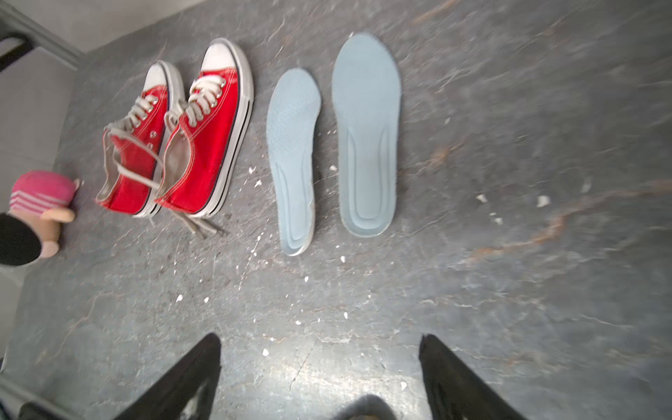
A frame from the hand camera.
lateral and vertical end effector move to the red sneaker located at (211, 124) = left by 0.155 m and up by 0.042 m
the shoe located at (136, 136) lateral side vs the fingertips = left
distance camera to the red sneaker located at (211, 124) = 0.319 m
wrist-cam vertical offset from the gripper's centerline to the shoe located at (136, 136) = up by 0.018 m
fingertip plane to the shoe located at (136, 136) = 0.324 m
